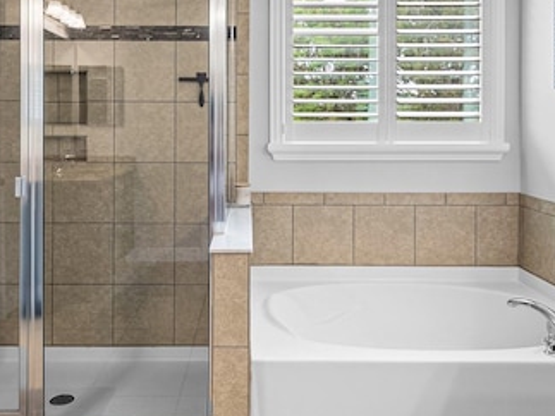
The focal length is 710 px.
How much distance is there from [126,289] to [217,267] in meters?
0.48

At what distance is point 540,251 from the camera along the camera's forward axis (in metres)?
3.36

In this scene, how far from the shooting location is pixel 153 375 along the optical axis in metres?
2.69

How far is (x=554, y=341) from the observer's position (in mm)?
2590

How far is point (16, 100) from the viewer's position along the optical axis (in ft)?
8.25

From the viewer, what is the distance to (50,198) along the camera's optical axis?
8.45 feet

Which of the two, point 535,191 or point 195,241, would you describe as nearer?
point 195,241

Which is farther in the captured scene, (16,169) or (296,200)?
(296,200)

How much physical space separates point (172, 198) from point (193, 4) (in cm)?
72

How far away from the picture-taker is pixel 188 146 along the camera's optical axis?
258 cm

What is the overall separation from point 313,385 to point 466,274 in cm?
140

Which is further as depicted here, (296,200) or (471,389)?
(296,200)

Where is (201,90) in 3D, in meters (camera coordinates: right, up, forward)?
(-0.28, 0.43, 2.54)

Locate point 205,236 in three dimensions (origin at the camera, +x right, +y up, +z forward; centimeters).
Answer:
(-27, -10, 264)

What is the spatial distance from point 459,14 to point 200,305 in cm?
194

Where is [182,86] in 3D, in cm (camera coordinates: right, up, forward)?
(-35, 44, 254)

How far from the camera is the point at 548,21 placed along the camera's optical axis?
317 cm

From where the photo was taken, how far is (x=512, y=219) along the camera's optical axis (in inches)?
141

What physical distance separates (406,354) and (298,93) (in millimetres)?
1448

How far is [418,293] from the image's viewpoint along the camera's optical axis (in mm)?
3505

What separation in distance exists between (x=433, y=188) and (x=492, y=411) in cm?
130
